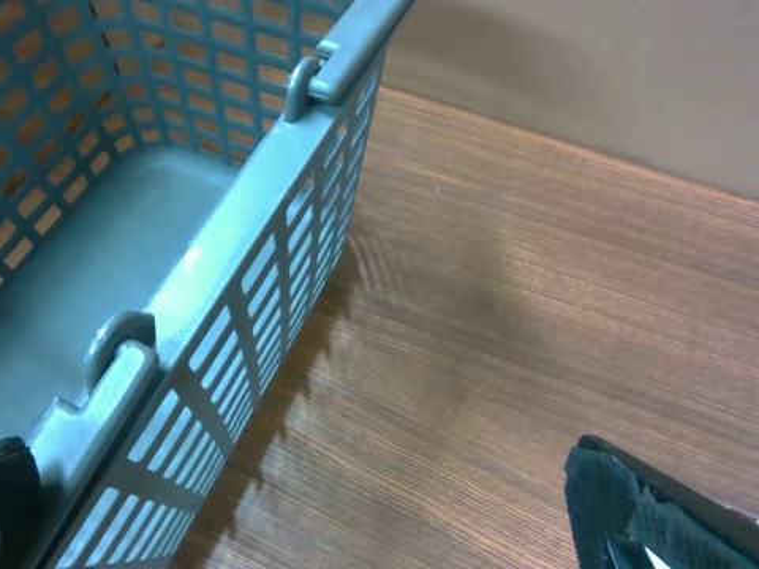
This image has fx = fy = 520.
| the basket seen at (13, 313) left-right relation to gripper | left |
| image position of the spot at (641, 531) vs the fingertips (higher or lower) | lower |
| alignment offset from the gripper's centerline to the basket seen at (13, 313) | 237 millimetres left / 130 millimetres down |
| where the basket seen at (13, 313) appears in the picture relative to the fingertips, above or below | above |
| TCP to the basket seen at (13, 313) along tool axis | 290 millimetres |
